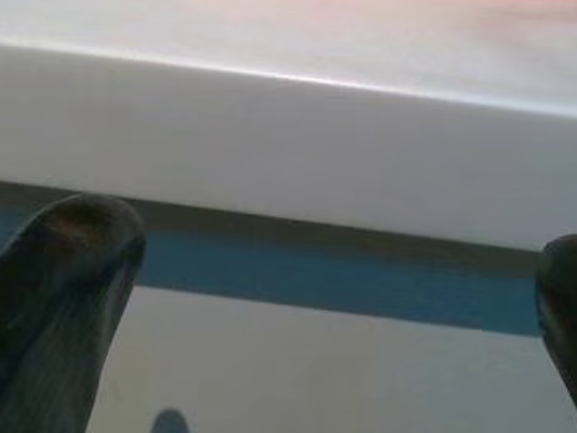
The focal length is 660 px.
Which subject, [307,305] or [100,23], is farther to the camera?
[307,305]

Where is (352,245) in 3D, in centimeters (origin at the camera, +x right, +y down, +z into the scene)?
(1.7, 0.8, 17.2)

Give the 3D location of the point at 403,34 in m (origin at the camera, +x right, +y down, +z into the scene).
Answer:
(0.029, -0.045, 0.164)

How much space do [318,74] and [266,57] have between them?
1.3cm

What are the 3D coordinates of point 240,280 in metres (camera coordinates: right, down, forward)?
(-0.013, 0.018, 0.183)

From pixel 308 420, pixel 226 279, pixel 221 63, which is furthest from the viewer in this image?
pixel 308 420

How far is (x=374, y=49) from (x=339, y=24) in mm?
18

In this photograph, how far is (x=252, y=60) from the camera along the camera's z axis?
137mm

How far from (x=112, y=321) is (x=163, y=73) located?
0.06 m

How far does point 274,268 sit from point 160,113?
0.194ft

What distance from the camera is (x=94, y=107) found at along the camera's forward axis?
0.451 ft

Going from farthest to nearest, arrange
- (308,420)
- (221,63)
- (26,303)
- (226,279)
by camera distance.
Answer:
(308,420) → (226,279) → (221,63) → (26,303)

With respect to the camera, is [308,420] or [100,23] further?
[308,420]

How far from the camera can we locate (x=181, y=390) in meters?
0.21

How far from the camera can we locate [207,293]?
0.19m

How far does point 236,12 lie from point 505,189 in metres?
0.08

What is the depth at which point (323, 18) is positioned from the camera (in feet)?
0.56

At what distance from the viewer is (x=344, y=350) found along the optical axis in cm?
19.7

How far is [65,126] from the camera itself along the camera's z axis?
140mm

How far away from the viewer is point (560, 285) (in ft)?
0.31

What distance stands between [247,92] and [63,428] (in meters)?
0.08

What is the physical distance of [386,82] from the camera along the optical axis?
0.14 m
